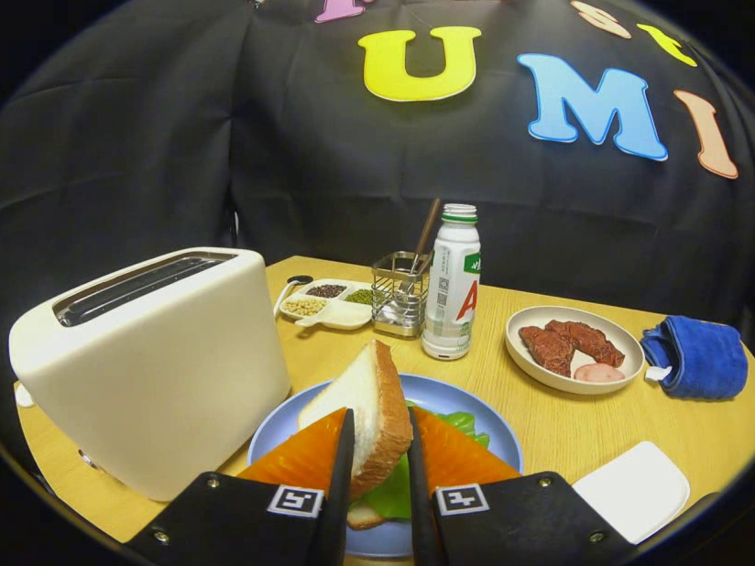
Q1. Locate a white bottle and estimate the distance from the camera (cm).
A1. column 452, row 283, 32 cm

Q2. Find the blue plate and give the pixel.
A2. column 462, row 396

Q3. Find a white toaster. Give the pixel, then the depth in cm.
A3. column 156, row 364, 13 cm

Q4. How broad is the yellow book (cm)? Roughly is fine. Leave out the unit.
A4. no yellow book visible

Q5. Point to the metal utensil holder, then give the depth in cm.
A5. column 401, row 294, 41 cm

